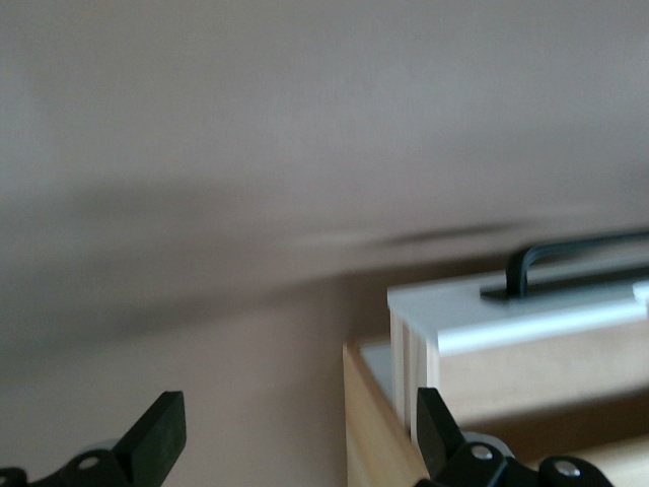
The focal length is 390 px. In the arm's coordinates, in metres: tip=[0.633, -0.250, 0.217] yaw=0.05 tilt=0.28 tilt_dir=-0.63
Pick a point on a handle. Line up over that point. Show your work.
Handle: pixel (521, 261)
Spot straight below the gripper: (265, 252)
Offset right in the image ≈ 0.162 m
Offset up in the image ≈ 0.024 m, after correcting for the viewing angle (in raw pixels, the point is below the landing spot)
Image right, in the arm's axes = (cos(yaw), sin(yaw)) = (cos(0.05), sin(0.05)) = (0.999, 0.050)
Image up, in the arm's axes = (-sin(yaw), cos(yaw)) = (-0.050, 0.999)
Move = offset right × image right + offset up × image up = 0.162 × (0.999, 0.050) + 0.024 × (-0.050, 0.999) = (0.161, 0.032) m
Goal = tip + move = (0.633, -0.250) + (0.161, 0.032) = (0.794, -0.218) m
Length of the move = √(0.161² + 0.032²) = 0.164 m
Lined up already (within 0.02 m)? 0.164 ≥ 0.02, so no
